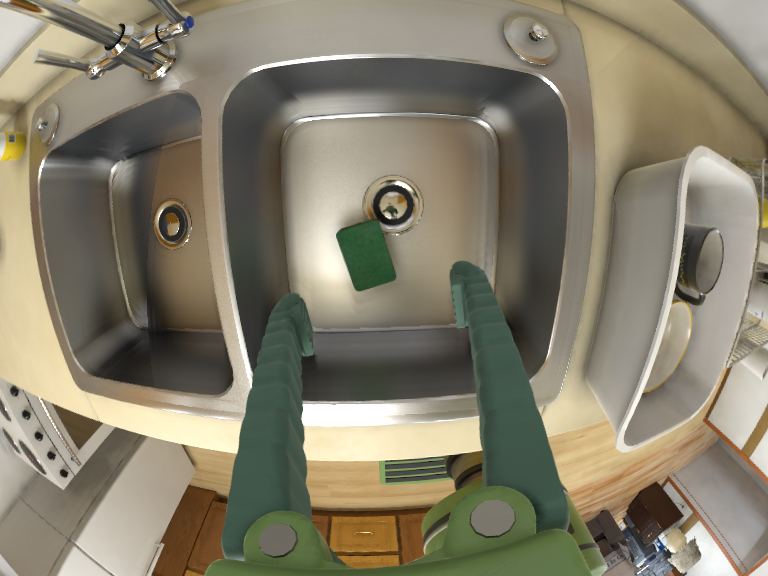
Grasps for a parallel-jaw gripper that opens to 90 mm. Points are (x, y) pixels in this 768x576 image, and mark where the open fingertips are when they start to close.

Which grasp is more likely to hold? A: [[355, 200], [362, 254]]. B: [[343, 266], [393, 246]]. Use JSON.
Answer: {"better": "B", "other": "finger_hits_object"}

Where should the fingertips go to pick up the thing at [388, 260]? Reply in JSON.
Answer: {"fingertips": [[339, 261], [394, 244]]}

